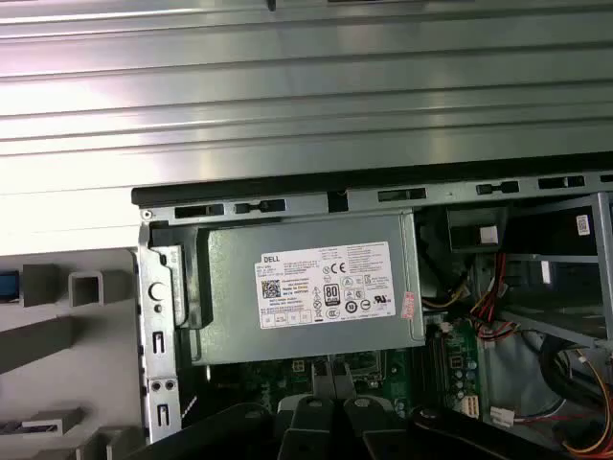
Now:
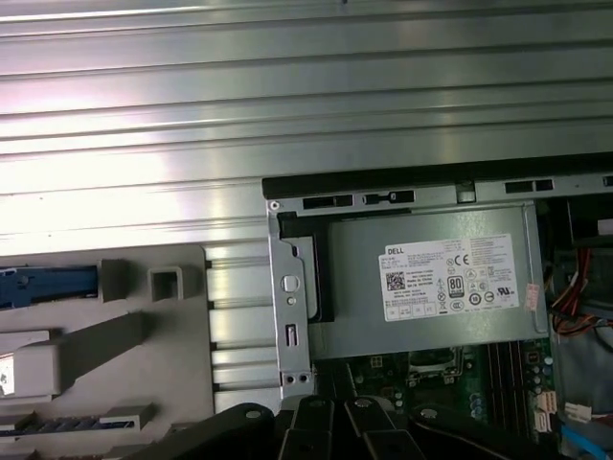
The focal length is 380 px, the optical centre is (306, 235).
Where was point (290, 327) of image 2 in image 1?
[157, 334]
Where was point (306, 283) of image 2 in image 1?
[174, 291]
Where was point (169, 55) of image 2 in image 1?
[101, 60]
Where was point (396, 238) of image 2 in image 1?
[271, 246]
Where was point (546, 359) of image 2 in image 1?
[470, 364]
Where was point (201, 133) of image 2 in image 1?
[132, 139]
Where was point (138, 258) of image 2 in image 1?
[68, 263]
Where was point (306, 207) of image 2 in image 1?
[177, 216]
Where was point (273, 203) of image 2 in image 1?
[145, 212]
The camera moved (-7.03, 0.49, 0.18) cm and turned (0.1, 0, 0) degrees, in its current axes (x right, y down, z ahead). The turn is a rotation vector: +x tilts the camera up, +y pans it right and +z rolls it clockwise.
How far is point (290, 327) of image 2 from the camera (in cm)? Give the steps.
In image 1: (157, 334)
Lens distortion: small
Without the rotation = (157, 334) rotated by (-0.1, 0, 0) degrees = (157, 335)
Disparity in x = 157 − 290 = -133 px
Pixels from centre = 157 − 306 = -149 px
Depth = (focal length × move right − pixels from centre × move ahead) ÷ disparity = (380 × (-7.03) − (-149) × 0.18) ÷ (-133) = (-2671.4 − (-26.82)) ÷ (-133) = -2644.58 ÷ (-133) = 19.9 cm
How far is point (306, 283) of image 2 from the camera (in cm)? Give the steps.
In image 1: (174, 291)
Lens distortion: small
Without the rotation = (174, 291) rotated by (-0.1, 0, 0) degrees = (174, 292)
Disparity in x = 174 − 306 = -132 px
Pixels from centre = 174 − 306 = -132 px
Depth = (focal length × move right − pixels from centre × move ahead) ÷ disparity = (380 × (-7.03) − (-132) × 0.18) ÷ (-132) = (-2671.4 − (-23.76)) ÷ (-132) = -2647.64 ÷ (-132) = 20.1 cm
